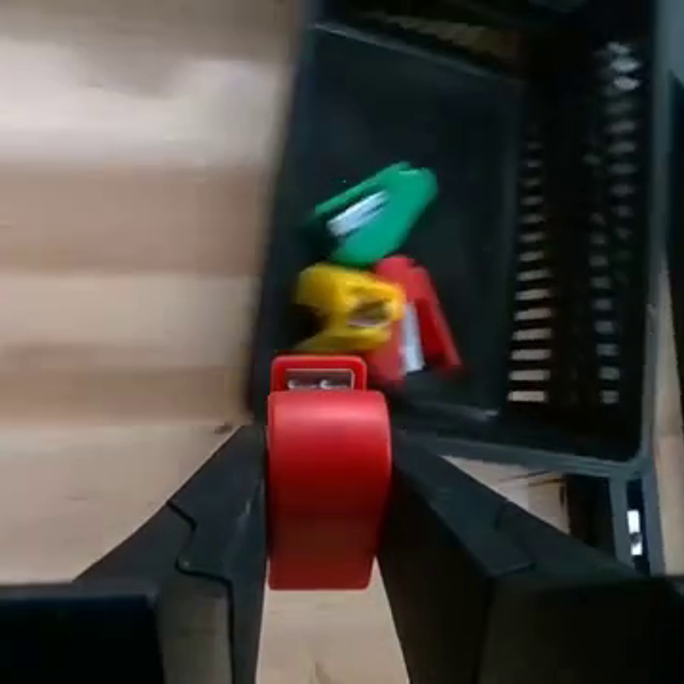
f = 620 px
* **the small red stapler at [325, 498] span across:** 1.8 centimetres.
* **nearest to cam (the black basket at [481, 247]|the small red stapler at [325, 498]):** The small red stapler.
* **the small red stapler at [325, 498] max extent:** 3.7 centimetres.
